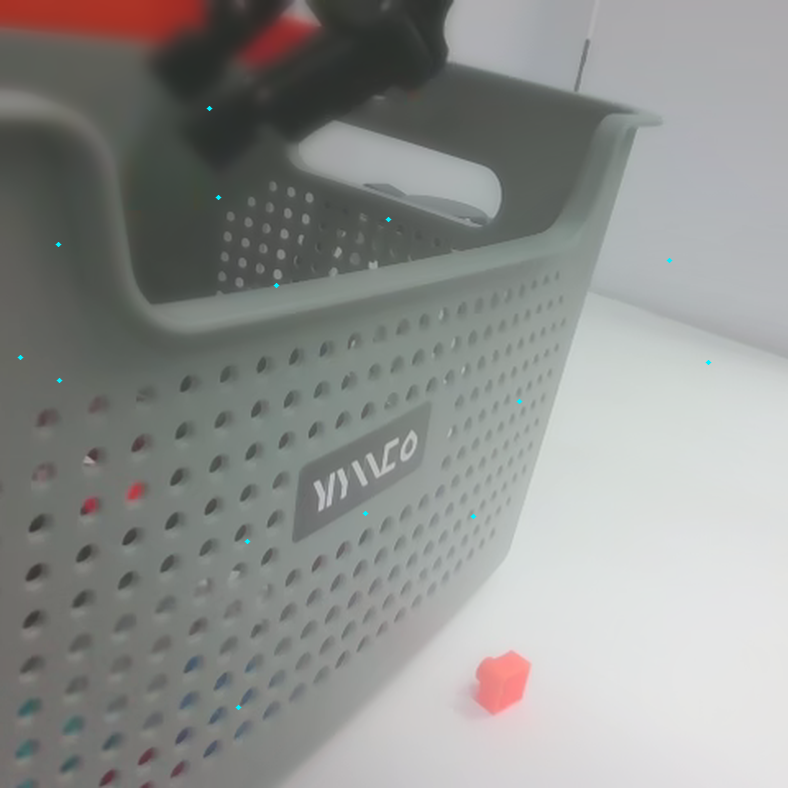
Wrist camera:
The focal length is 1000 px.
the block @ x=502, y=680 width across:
1.8 centimetres
